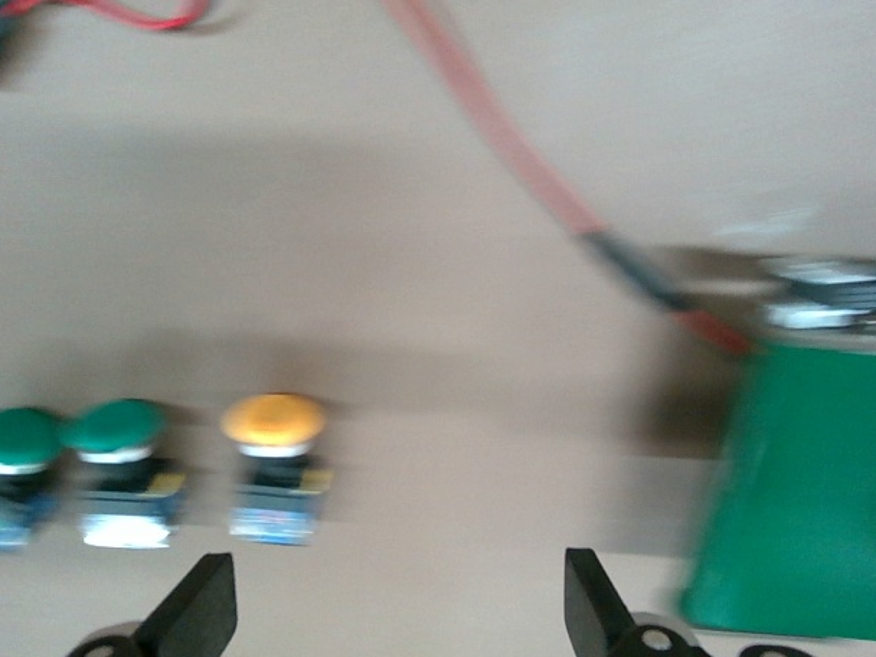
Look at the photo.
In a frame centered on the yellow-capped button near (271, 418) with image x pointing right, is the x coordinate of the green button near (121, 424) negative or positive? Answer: negative
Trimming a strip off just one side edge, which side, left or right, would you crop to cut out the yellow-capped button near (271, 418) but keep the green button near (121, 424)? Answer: right
